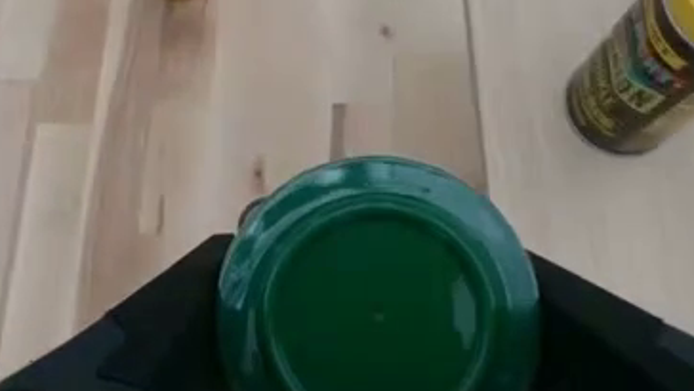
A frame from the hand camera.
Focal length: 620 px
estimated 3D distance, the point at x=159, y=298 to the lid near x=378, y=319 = 2.9 centimeters
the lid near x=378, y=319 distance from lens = 8.3 centimeters
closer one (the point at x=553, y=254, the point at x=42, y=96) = The point at x=553, y=254
